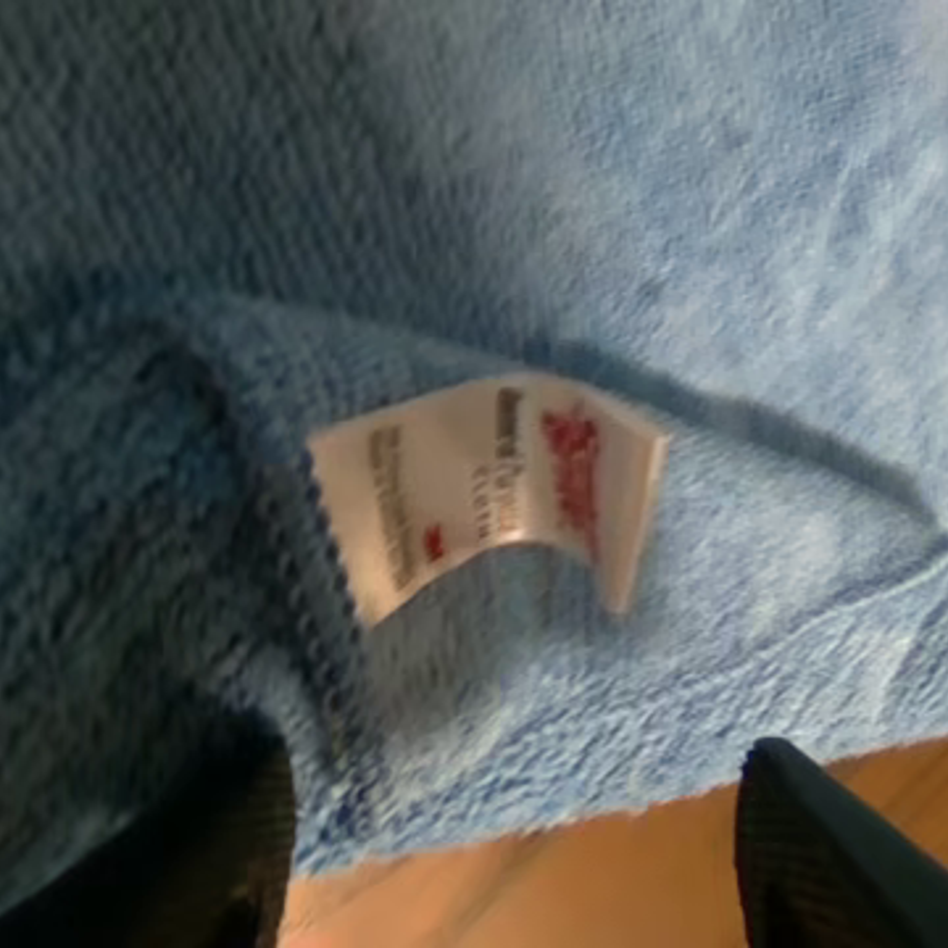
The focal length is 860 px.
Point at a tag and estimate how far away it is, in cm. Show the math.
Pixel: (504, 462)
Edges: (328, 506), (657, 489)
Apparent span = √((657 - 328)² + (506 - 489)²) = 329 px
Physical span ≈ 3.1 cm
Distance from the camera = focal length · physical span / apparent span = 860 · 3.1 / 329 = 8.1 cm
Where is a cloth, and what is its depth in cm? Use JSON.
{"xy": [88, 238], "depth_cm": 7.1}
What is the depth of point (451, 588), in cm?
8.8
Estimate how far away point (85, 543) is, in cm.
7.1
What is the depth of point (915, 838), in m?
0.21
